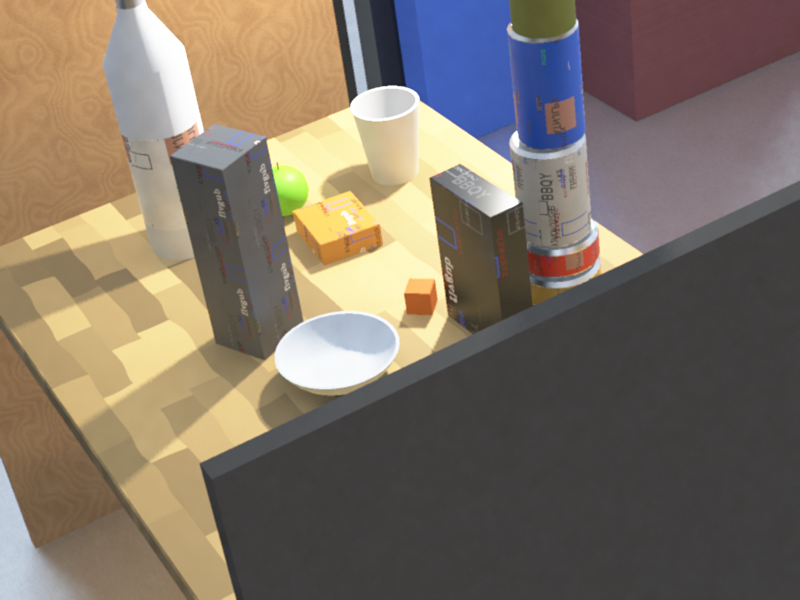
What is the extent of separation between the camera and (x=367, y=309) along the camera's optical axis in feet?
5.365

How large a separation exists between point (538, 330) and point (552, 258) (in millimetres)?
443

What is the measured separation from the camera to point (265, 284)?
1553 millimetres

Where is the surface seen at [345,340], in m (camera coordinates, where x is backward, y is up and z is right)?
(-1.579, -0.041, -0.055)

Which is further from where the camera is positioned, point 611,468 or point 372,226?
point 372,226

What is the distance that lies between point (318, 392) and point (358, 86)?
1944 mm

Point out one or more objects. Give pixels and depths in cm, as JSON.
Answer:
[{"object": "can", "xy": [552, 193], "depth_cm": 151.6}, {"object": "bowl", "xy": [337, 352], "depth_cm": 157.4}]

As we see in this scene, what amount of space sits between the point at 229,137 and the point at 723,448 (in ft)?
1.818

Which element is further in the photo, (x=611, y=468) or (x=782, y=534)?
(x=782, y=534)

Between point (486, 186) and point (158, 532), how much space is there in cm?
44.3

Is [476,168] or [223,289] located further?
[476,168]

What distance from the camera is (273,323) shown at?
1.580 metres

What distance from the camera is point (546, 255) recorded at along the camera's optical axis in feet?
5.109

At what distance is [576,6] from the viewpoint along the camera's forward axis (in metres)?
3.107

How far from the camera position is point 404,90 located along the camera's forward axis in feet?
5.973

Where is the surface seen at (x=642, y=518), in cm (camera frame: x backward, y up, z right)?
(-128.7, -18.0, 20.0)

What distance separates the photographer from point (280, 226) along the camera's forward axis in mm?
1550

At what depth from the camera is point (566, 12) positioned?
4.646ft
